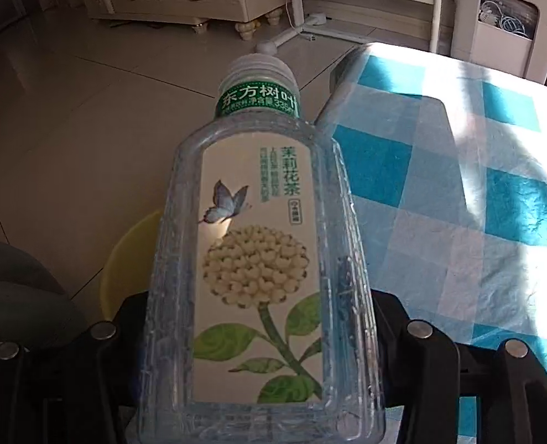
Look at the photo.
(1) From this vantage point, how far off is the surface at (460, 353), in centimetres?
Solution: about 7.6 centimetres
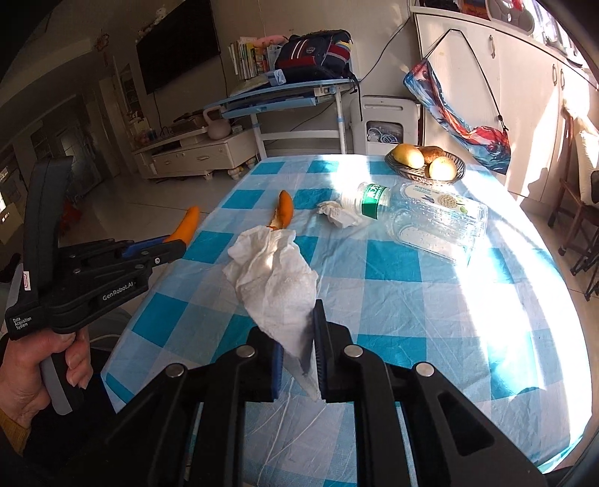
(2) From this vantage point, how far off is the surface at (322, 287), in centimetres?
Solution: about 20.4 centimetres
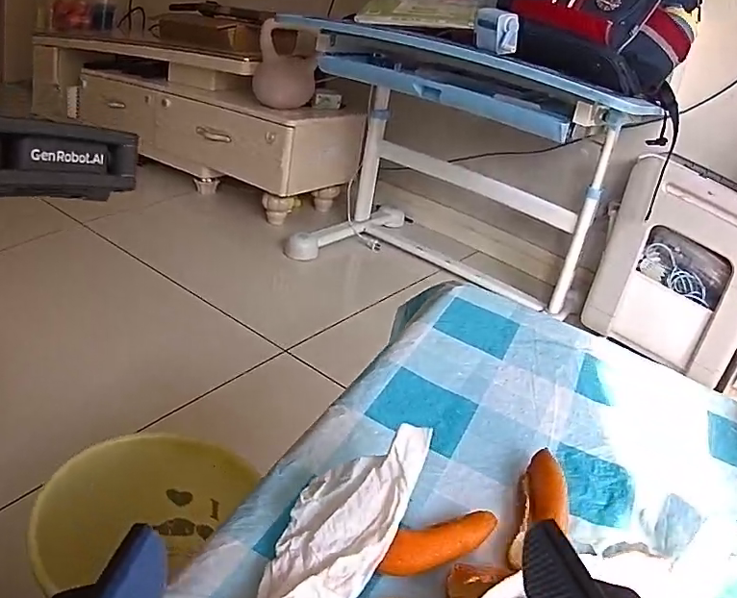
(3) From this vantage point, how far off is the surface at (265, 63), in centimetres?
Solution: about 145.2 centimetres
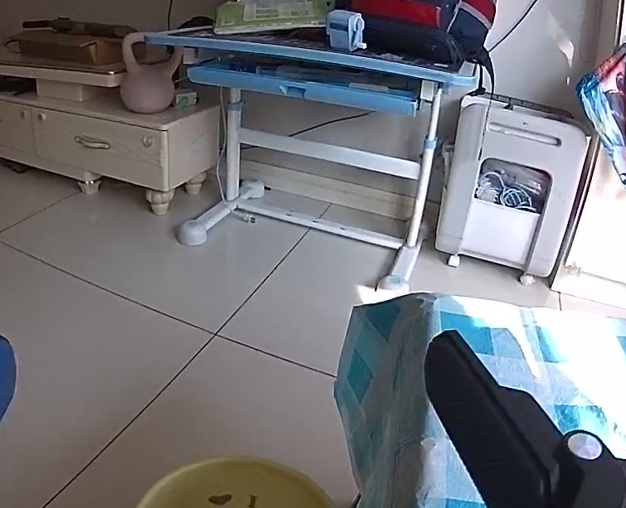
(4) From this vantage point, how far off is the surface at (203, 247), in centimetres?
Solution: about 138.4 centimetres
